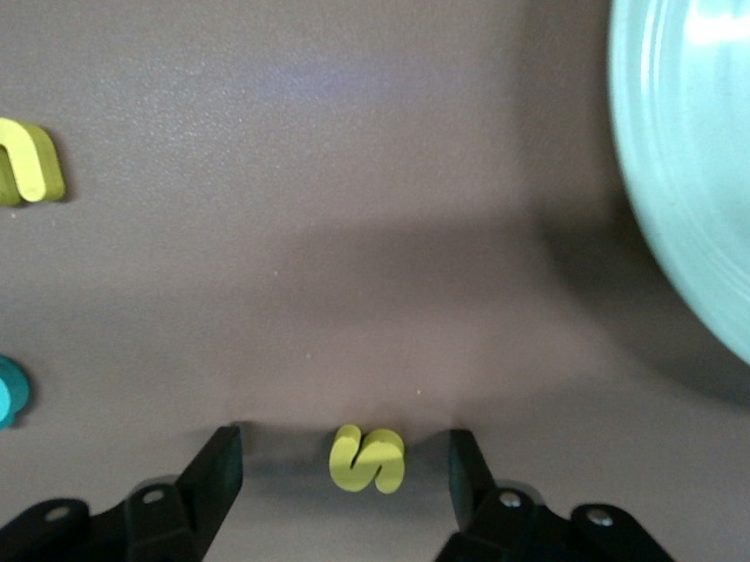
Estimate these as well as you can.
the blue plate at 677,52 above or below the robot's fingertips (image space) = above
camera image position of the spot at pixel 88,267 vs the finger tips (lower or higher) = higher
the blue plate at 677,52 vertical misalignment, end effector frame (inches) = 4.8 up
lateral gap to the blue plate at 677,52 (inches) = 3.4 right
